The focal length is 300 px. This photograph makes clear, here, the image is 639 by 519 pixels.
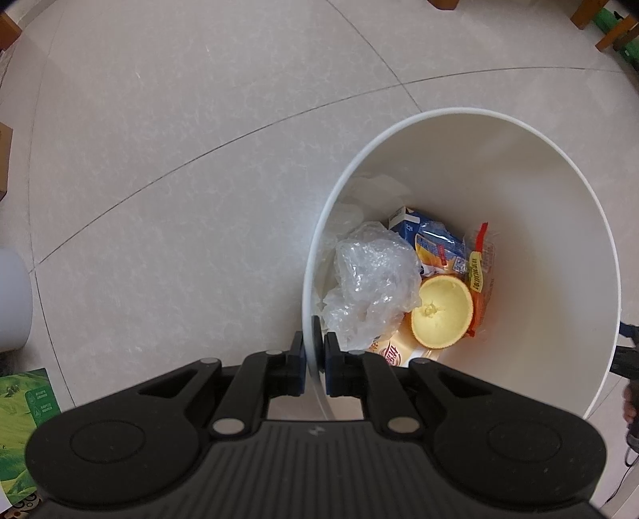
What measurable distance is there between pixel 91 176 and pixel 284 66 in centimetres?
39.7

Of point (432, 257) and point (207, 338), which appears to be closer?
point (432, 257)

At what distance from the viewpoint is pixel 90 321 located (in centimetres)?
39.0

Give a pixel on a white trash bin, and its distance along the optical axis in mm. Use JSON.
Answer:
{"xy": [519, 168], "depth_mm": 187}

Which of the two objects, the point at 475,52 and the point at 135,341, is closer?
the point at 135,341

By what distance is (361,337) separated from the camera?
0.924 ft

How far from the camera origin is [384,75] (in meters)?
0.45

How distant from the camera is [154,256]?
15.88 inches

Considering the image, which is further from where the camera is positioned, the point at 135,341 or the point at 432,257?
the point at 135,341

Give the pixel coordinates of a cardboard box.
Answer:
(3,159)

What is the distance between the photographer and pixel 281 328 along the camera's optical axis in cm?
40.2

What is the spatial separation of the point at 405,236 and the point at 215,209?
26.5cm

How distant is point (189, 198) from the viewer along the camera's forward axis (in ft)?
1.35

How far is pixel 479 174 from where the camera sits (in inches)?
8.67

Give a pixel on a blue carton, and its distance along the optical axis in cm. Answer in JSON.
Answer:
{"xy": [429, 239], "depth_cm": 31.0}

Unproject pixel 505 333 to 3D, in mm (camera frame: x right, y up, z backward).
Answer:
(195, -65, -262)

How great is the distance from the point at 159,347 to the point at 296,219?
0.28 meters

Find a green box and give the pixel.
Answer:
[24, 418]

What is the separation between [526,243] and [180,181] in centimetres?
45.6

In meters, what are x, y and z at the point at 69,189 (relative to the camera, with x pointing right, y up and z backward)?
(-0.458, 0.153, -0.406)

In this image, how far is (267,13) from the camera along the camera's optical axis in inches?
17.88
